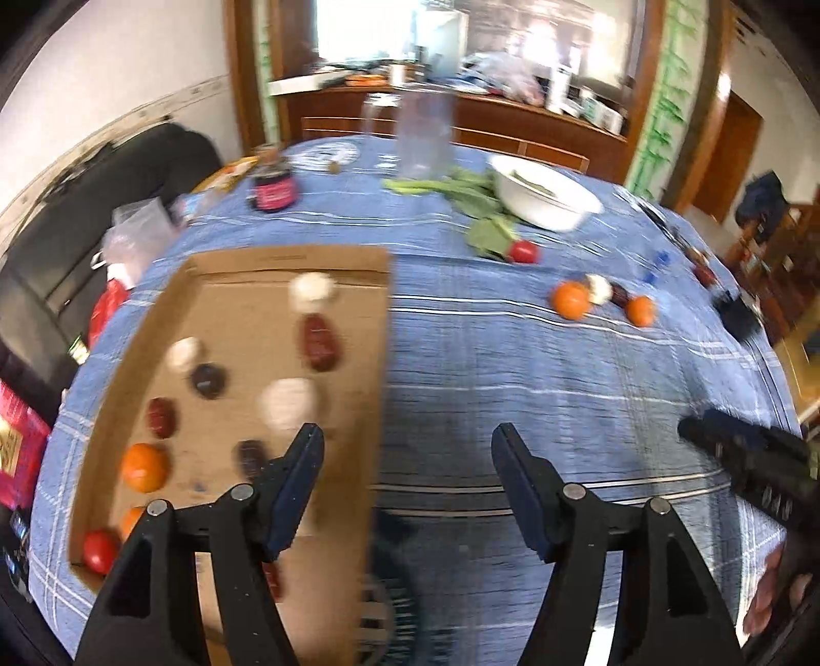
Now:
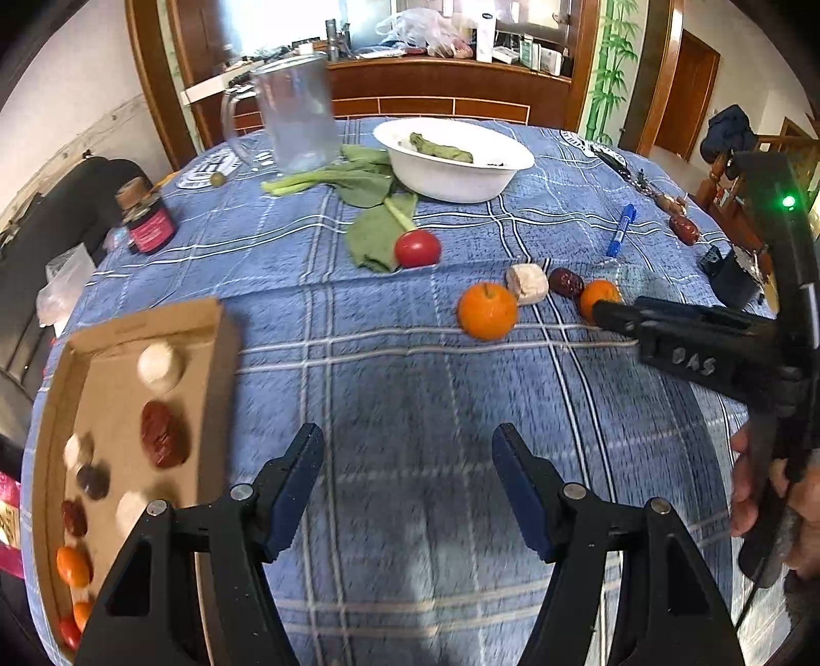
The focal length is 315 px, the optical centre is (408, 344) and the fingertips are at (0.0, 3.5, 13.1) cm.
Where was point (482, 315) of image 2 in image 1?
[569, 302]
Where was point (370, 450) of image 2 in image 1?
[501, 371]
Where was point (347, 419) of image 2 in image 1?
[482, 351]
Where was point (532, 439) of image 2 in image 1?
[601, 384]
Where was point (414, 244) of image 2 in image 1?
[523, 248]
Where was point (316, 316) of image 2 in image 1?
[451, 283]
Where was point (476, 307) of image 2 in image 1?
[566, 297]
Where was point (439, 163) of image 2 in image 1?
[539, 197]
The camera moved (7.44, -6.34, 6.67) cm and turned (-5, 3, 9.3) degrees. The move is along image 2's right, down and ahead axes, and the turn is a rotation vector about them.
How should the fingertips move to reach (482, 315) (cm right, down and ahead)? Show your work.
Same point in image 1: (569, 302)
Lens distortion: too large to triangulate
Estimated depth ≈ 17.6 cm
Right of the camera = (x - centre x) × depth / focal length = (482 - 408) × 17.6 / 315 = 4.1 cm
Down from the camera = (y - centre y) × depth / focal length = (315 - 344) × 17.6 / 315 = -1.6 cm
From the fingertips = (right, down, depth) - fingertips = (4.1, -1.6, 17.6) - (0.0, 3.5, 13.1) = (4.1, -5.1, 4.5) cm
Would the fingertips close on that exact spot? no
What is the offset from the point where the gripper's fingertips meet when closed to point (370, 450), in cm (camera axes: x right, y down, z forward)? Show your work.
Same point in image 1: (501, 371)
Lens distortion: small
Without the rotation = (501, 371) rotated by (5, -3, -9.3) degrees = (484, 330)
Shift in y = 330 - 450 = -120 px
Pixels from centre = 330 - 344 = -14 px
Depth = (focal length × move down - pixels from centre × move ahead) / shift = (315 × (-6.34) - (-14) × 6.67) / (-120) = (-1997.1 - (-93.38)) / (-120) = -1903.72 / (-120) = 15.9 cm
Right of the camera ≈ -2.0 cm
Down from the camera ≈ 5.6 cm
From the fingertips = (right, down, depth) - fingertips = (-2.0, 5.6, 15.9) - (0.0, 3.5, 13.1) = (-2.0, 2.1, 2.8) cm
Would the fingertips close on that exact spot? no
